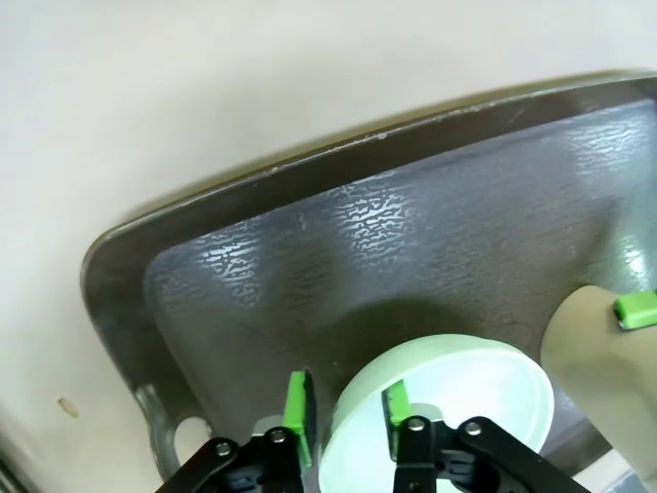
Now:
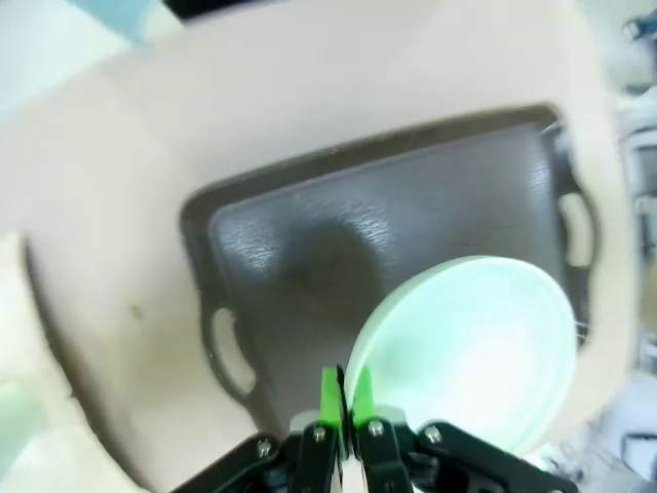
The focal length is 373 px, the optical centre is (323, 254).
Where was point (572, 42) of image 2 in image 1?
out of view
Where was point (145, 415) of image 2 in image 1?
out of view
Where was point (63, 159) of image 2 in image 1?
out of view
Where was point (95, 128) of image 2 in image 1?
out of view
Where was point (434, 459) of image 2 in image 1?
on the gripper
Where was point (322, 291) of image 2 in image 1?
hidden
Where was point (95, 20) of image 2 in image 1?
out of view
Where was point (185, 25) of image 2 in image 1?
out of view
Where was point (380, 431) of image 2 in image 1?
on the gripper
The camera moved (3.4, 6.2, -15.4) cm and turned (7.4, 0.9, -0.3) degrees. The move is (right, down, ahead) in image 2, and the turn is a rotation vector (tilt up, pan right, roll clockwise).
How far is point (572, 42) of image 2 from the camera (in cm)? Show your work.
Match in image 1: out of view, so can't triangulate
Depth by eye ≈ 36.8 cm
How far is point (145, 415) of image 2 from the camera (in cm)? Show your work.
Match in image 1: out of view, so can't triangulate
Depth by eye ≈ 32.4 cm
